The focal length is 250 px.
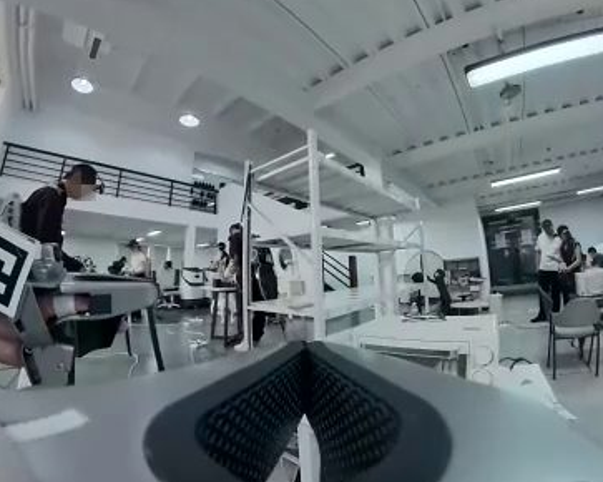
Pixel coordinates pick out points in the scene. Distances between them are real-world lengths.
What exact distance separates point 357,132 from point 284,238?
7.070ft

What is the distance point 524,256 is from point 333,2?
6.130 m

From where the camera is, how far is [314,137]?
132.0 cm

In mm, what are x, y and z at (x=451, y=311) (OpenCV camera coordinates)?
(2329, 1146, 3515)

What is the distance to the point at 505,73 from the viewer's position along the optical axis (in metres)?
1.266

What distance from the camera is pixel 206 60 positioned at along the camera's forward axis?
151.9 cm

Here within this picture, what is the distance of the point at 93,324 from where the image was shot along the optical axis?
210 millimetres

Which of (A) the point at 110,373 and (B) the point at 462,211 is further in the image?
(B) the point at 462,211

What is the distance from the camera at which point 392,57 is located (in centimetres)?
156.1

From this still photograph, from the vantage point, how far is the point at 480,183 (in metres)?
4.289

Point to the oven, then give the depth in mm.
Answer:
(422, 353), 619 mm

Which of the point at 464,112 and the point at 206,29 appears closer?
the point at 206,29

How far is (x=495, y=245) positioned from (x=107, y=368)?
6.988m

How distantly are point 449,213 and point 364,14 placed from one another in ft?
15.726

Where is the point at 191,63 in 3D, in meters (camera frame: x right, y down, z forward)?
(-0.817, -1.270, 1.492)

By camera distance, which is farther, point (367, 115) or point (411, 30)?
point (367, 115)

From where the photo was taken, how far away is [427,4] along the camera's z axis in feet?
3.745

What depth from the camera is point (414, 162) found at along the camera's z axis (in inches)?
133.78
